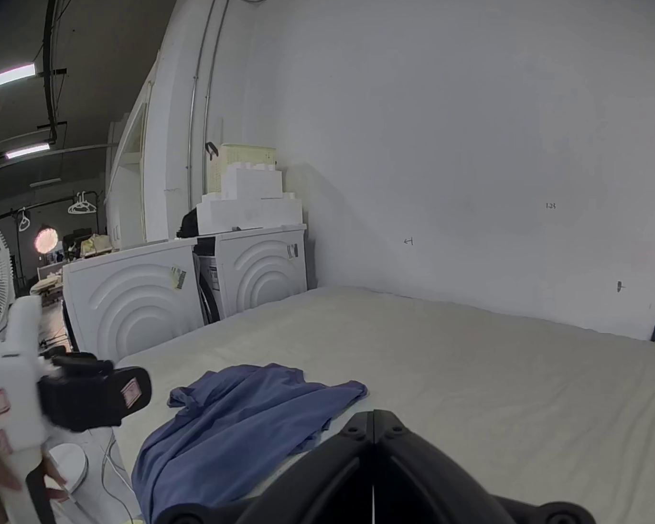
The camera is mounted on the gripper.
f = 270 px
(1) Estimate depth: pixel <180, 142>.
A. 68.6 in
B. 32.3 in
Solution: A
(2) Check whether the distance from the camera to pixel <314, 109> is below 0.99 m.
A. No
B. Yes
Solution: A
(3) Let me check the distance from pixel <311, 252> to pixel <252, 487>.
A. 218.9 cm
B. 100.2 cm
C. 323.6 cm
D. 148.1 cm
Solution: D
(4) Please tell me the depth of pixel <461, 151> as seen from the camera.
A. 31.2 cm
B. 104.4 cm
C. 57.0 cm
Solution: B
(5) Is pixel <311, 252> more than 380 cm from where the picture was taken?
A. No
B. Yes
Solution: A
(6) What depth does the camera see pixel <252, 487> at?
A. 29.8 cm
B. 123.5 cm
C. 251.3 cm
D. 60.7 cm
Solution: A
